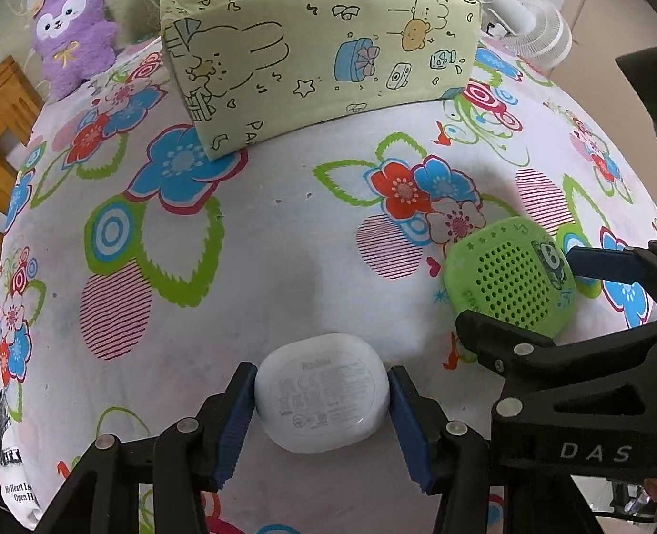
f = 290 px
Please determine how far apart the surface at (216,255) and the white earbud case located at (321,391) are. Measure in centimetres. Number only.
8.8
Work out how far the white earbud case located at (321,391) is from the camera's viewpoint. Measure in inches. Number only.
3.8
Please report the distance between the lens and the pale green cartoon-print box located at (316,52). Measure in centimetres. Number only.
12.5
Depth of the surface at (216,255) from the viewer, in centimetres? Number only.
14.2
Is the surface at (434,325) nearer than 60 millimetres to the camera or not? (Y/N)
N
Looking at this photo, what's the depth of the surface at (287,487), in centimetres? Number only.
10.0
